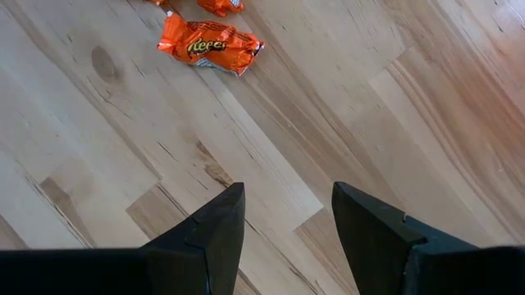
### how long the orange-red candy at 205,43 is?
7.0cm

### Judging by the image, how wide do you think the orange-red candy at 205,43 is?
3.2cm

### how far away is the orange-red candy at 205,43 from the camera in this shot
19.1cm

